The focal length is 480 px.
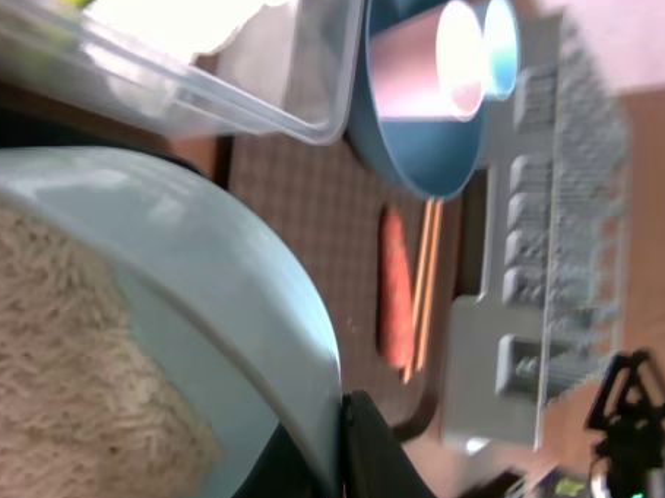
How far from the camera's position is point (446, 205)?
0.496m

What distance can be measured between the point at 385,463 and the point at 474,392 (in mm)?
486

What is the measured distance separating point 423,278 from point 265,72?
0.946 ft

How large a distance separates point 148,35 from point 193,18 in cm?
3.1

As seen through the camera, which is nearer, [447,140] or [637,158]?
[447,140]

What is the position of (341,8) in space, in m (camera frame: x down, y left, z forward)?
(-0.111, -0.004, 0.216)

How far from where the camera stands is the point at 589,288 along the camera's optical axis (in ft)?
2.647

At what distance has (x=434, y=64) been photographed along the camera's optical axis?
0.968ft

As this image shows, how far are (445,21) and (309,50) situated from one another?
0.428ft

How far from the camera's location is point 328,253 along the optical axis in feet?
1.169

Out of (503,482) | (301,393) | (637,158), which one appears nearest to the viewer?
(301,393)

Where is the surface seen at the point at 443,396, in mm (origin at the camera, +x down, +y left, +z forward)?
(164, -124, 528)

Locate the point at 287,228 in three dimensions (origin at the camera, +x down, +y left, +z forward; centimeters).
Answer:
(-1.4, 3.0, 32.1)

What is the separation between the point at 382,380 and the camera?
42.2 cm

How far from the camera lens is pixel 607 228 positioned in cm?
84.8

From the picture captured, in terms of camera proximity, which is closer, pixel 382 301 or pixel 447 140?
pixel 382 301

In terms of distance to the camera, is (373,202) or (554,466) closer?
(373,202)

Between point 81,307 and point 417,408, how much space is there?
0.411m

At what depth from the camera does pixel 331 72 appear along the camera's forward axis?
0.699 ft

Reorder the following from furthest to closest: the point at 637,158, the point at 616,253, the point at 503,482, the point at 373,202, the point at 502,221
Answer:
the point at 637,158 → the point at 616,253 → the point at 503,482 → the point at 502,221 → the point at 373,202

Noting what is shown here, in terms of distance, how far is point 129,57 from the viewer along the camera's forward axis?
0.137 m

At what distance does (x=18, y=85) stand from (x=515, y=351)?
0.467m

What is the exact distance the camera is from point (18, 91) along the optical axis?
196mm
